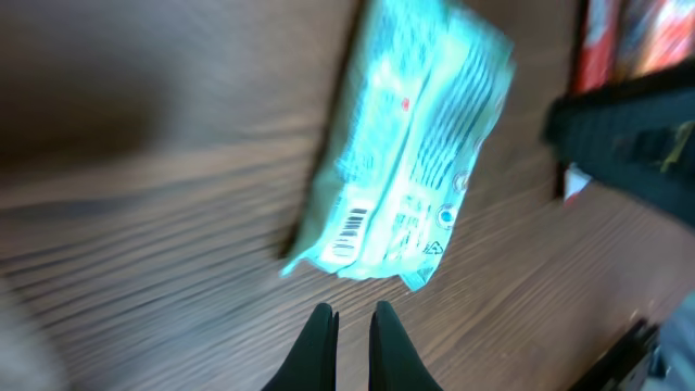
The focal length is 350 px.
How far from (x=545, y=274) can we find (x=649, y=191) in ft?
0.708

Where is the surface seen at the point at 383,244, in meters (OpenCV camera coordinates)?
(0.016, 0.022, 0.157)

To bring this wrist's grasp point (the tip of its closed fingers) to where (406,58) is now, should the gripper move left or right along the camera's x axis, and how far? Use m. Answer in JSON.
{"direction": "right", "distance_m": 0.023}

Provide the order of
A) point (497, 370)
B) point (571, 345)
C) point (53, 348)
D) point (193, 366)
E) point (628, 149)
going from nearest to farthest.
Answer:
point (628, 149) → point (53, 348) → point (193, 366) → point (497, 370) → point (571, 345)

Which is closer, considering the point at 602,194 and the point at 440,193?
the point at 440,193

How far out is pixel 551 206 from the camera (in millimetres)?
261

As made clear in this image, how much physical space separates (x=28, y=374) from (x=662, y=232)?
55.6 centimetres

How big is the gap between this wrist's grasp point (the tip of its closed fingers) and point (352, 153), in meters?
0.066

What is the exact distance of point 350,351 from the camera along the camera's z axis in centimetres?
6.7

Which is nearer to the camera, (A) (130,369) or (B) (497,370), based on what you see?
(A) (130,369)

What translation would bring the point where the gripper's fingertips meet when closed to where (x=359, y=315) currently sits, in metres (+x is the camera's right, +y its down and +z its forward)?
(0.007, 0.030, 0.094)

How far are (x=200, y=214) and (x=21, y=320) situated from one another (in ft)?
0.205

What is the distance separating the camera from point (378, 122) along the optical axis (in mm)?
137

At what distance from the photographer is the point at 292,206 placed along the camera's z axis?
0.495ft

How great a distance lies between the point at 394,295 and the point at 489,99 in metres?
0.114

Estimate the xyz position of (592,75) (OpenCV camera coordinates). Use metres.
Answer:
(0.159, -0.079, 0.228)

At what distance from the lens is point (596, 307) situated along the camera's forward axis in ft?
1.194

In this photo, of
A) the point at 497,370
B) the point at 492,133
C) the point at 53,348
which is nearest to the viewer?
the point at 53,348

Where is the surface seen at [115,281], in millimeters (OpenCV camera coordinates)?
(-82, 30, 123)

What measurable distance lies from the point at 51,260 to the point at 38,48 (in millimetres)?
64

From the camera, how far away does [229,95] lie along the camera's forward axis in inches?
4.96

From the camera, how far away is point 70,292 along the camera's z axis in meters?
0.117

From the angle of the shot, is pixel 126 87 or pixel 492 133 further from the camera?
pixel 492 133

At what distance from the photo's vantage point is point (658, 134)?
0.094 meters

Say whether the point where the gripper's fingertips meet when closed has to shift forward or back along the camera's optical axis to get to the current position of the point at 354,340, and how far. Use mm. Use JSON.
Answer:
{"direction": "back", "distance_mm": 23}

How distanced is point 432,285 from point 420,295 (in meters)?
0.010

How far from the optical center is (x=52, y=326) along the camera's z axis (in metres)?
0.117
